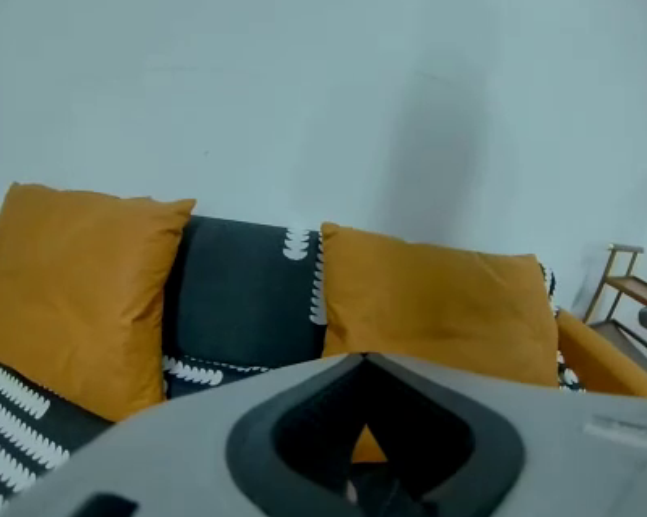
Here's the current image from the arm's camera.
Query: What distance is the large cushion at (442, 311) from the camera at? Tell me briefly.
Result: About 14.1 in from the camera.
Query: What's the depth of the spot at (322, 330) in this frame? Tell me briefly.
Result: 19.0 in from the camera.
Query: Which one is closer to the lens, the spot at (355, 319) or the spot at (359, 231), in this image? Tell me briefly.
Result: The spot at (355, 319).
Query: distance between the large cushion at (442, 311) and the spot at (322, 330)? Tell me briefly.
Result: 9.2 in or so.
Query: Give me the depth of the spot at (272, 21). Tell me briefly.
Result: Estimated at 13.0 in.
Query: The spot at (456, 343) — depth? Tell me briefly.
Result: 13.4 in.
